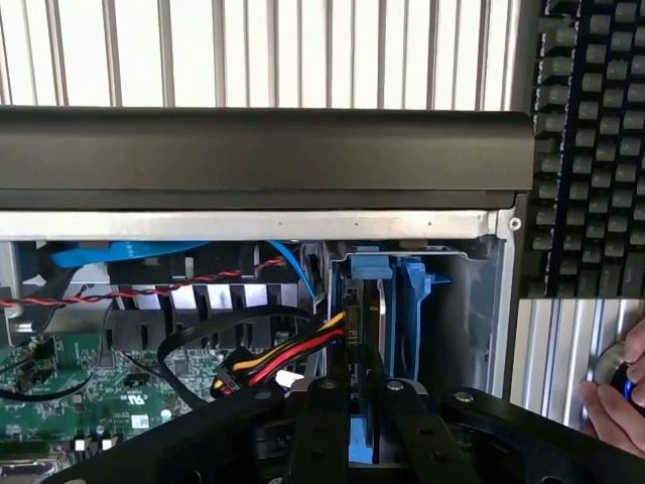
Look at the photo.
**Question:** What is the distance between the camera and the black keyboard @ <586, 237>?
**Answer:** Maybe 11.9 inches.

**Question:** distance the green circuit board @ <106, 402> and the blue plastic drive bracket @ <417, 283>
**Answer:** Close to 10.9 inches.

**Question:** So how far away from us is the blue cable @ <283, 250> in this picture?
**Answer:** Its depth is about 8.0 inches.

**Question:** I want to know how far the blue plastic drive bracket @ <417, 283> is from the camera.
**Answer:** Somewhere near 7.4 inches.

